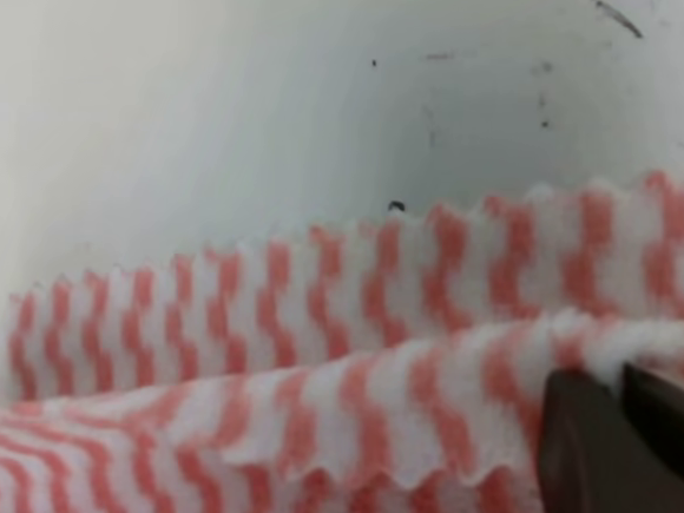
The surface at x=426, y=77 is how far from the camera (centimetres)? I'd say 17.2 cm.
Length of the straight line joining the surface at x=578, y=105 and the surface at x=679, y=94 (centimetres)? Around 1.9 cm.
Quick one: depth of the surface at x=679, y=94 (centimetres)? Somewhere near 14.9 cm.
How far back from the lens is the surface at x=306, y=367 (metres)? Its depth is about 0.160 m.
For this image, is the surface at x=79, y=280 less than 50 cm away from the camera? yes
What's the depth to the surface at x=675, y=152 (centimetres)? The surface at x=675, y=152 sits about 14.8 cm away.
